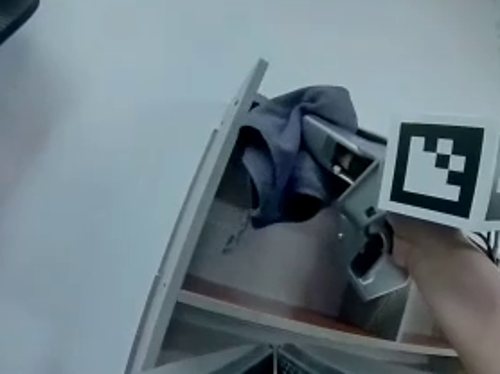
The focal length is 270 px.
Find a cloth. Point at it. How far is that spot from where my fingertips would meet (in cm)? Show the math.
Where the fingertips would meet: at (295, 334), depth ~ 11.0 cm
Cloth: at (290, 184), depth ~ 27.6 cm
Ahead = object depth - fingertip depth = 27.6 - 11.0 = 16.6 cm
Right of the fingertips ~ 0.6 cm
Down from the fingertips ~ -8.0 cm
Straight-line distance = sqrt(ahead**2 + right**2 + down**2) = sqrt(16.6**2 + 0.6**2 + (-8.0)**2) = 18.4 cm
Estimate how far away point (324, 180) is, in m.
0.26
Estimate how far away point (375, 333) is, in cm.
37.8
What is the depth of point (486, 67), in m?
0.83
